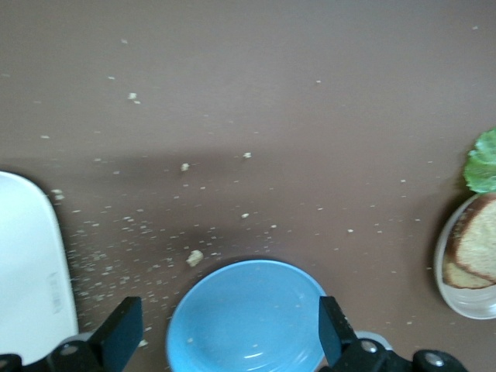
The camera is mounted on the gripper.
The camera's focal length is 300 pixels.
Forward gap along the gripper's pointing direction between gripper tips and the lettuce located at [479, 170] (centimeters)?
22.9 cm
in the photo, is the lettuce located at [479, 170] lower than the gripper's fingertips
no
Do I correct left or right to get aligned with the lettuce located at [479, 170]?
right
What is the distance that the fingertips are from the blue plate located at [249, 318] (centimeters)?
22.5 cm
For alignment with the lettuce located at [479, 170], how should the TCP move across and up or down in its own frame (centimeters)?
right by 30.7 cm and up by 6.6 cm
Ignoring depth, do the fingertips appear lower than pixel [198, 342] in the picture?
no
